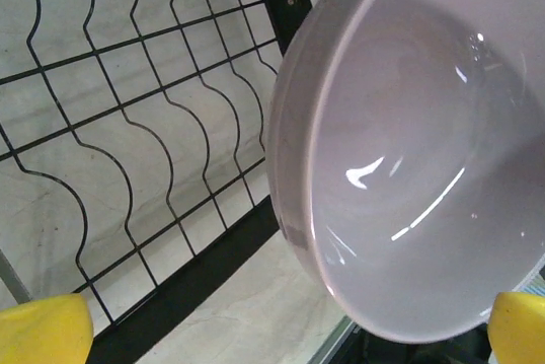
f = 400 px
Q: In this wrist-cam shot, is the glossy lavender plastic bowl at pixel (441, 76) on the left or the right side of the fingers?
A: right
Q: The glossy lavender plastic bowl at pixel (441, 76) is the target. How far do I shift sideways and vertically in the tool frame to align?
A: right by 7.1 cm / up by 2.8 cm
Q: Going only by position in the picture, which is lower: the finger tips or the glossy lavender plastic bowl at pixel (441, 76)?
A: the finger tips
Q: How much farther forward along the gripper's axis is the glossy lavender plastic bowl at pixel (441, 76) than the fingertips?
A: 11.3 cm
